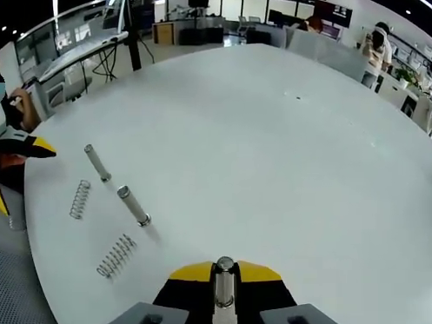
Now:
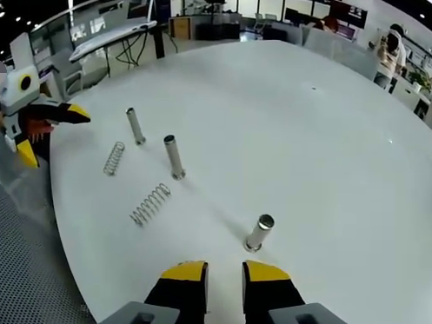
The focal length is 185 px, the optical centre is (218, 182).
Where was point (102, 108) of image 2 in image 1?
[71, 134]
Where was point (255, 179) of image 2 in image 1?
[229, 223]
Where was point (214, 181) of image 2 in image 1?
[182, 227]
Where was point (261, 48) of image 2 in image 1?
[242, 54]
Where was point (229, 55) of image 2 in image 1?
[208, 64]
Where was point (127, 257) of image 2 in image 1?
[100, 310]
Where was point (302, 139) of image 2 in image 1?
[284, 165]
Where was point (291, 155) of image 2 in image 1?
[272, 188]
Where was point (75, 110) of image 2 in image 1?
[39, 145]
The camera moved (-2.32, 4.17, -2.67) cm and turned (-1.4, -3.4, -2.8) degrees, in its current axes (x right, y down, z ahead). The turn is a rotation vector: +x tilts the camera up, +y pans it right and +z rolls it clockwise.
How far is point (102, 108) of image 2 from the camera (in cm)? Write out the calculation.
Same point in image 1: (71, 134)
Lens distortion: too large to triangulate
Depth by eye ≈ 33.0 cm
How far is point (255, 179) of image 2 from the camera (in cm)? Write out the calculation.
Same point in image 1: (229, 223)
Lens distortion: small
With the camera's turn undone = (229, 223) rotated by (1.4, 3.4, 2.8) degrees = (238, 219)
Parallax in y = 219 - 179 = 40 px
Pixels from centre = 219 - 182 = 37 px
Depth = (focal length × move down - pixels from centre × move ahead) / parallax = (185 × 4.17 - 37 × (-2.67)) / 40 = (771.45 - (-98.79)) / 40 = 870.24 / 40 = 21.8 cm
